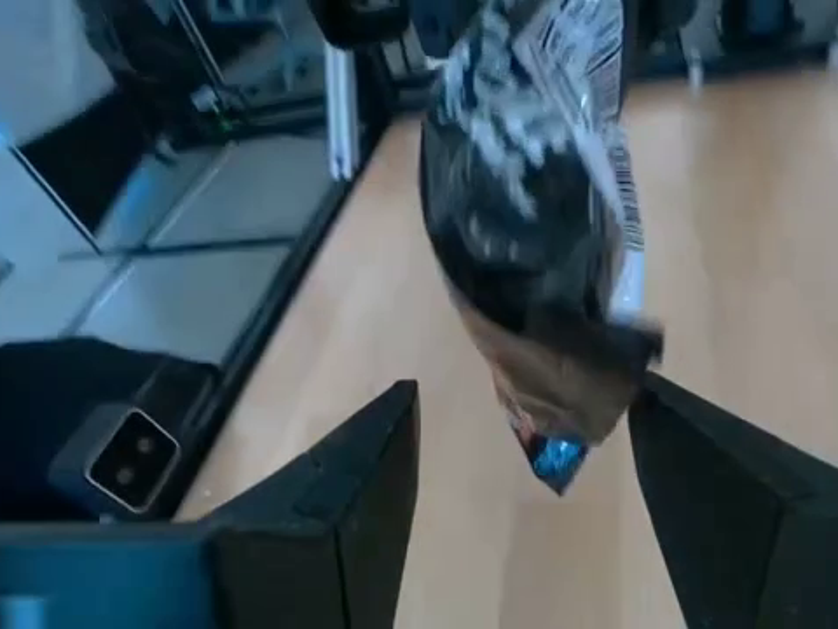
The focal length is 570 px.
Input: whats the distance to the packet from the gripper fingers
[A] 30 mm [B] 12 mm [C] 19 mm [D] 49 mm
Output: [D] 49 mm
